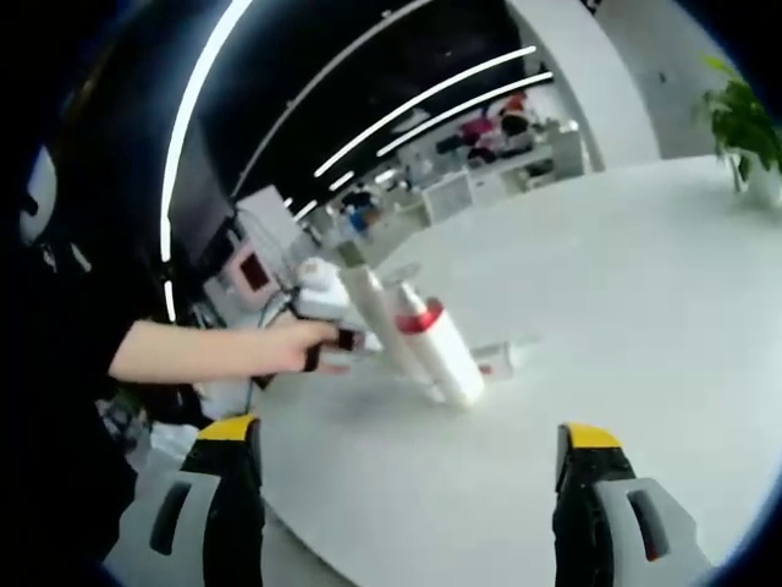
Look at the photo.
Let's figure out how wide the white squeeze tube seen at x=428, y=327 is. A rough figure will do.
Somewhere near 5 cm.

